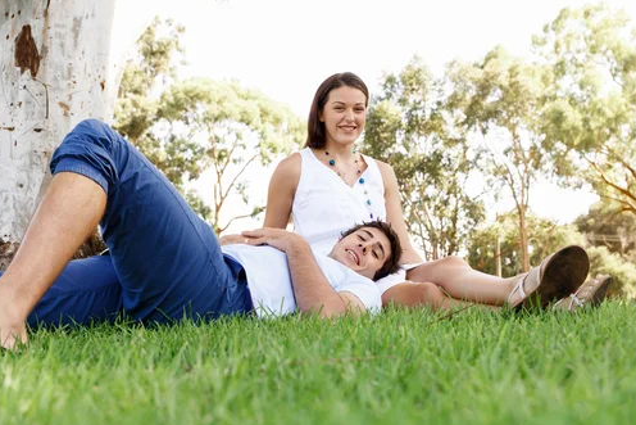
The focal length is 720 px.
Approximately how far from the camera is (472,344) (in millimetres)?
2001

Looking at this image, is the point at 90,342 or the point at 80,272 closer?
the point at 90,342

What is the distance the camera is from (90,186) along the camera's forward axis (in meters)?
2.52

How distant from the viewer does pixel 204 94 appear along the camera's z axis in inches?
944

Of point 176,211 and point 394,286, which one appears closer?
point 176,211

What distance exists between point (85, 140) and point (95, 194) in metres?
0.21

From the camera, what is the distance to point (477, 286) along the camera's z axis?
155 inches

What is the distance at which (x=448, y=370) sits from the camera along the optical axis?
5.44 ft

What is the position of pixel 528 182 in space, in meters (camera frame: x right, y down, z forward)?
(6.79, -0.95, 23.48)

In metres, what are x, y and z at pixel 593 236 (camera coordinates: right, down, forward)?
(10.72, 0.95, 28.48)

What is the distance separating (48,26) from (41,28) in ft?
0.15

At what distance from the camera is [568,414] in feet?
3.90

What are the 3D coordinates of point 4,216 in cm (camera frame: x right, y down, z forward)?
(-197, 2, 446)

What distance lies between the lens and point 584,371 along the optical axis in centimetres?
159

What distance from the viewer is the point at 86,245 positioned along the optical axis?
4.58 meters

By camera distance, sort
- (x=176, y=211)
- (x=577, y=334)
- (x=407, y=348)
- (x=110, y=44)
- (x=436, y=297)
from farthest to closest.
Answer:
(x=110, y=44), (x=436, y=297), (x=176, y=211), (x=577, y=334), (x=407, y=348)

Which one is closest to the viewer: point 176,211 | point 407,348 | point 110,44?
point 407,348

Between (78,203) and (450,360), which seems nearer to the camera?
(450,360)

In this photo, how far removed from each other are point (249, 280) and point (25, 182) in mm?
2067

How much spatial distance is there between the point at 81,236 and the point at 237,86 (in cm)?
2279

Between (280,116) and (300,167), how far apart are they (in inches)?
768

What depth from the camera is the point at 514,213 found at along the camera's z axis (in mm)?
25075

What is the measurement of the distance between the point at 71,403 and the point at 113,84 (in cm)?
445
